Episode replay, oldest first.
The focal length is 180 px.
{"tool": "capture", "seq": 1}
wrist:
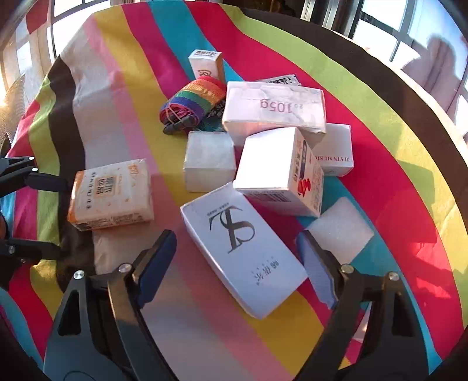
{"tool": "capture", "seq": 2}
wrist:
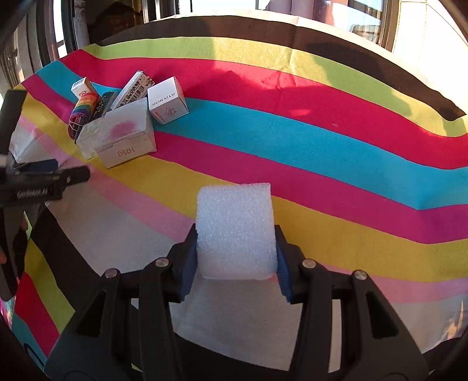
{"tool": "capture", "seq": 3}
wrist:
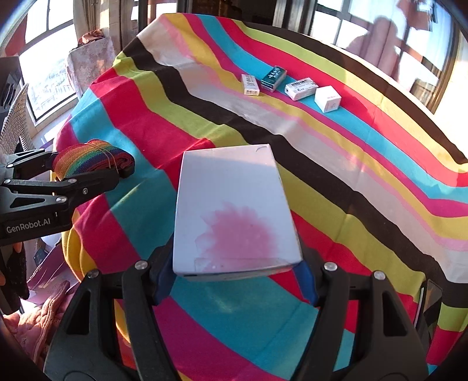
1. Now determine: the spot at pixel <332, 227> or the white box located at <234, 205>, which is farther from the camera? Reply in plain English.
Between the spot at pixel <332, 227> and the white box located at <234, 205>, the one lying at greater depth is the spot at pixel <332, 227>.
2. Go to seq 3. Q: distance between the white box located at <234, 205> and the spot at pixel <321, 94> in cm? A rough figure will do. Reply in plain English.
The white box located at <234, 205> and the spot at pixel <321, 94> sit about 35 cm from each other.
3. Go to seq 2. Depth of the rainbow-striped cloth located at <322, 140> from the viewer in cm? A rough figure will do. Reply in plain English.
The depth of the rainbow-striped cloth located at <322, 140> is 18 cm.
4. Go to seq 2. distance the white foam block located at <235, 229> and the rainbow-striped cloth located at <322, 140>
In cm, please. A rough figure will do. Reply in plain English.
The vector from the white foam block located at <235, 229> to the rainbow-striped cloth located at <322, 140> has a length of 15 cm.
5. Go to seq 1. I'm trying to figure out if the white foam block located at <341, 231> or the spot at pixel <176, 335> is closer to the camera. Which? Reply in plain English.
Between the white foam block located at <341, 231> and the spot at pixel <176, 335>, the one that comes first in depth is the spot at pixel <176, 335>.
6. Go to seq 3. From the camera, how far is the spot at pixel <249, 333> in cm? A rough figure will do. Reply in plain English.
Looking through the camera, the spot at pixel <249, 333> is about 11 cm away.
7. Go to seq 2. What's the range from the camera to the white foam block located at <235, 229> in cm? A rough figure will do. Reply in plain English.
From the lens, the white foam block located at <235, 229> is about 10 cm away.
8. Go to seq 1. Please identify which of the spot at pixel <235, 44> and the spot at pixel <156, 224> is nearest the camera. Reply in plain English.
Weighing the spot at pixel <235, 44> against the spot at pixel <156, 224> for camera distance, the nearer is the spot at pixel <156, 224>.
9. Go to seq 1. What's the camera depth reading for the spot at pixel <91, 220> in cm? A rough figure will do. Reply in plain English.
The distance between the lens and the spot at pixel <91, 220> is 10 cm.
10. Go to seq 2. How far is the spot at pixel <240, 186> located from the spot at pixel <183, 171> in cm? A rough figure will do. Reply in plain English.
The straight-line distance between the spot at pixel <240, 186> and the spot at pixel <183, 171> is 7 cm.
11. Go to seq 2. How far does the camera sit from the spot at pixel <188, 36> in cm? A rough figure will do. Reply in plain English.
The scene depth at the spot at pixel <188, 36> is 21 cm.
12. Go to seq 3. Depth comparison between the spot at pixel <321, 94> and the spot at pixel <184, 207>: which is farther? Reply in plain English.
Comparing the spot at pixel <184, 207> and the spot at pixel <321, 94>, the more distant object is the spot at pixel <321, 94>.
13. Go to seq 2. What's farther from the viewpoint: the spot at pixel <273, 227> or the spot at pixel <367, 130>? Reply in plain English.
Of the spot at pixel <273, 227> and the spot at pixel <367, 130>, the one sitting further away is the spot at pixel <367, 130>.
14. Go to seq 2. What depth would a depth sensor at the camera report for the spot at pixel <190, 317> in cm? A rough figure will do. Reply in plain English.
In camera coordinates, the spot at pixel <190, 317> has a depth of 9 cm.
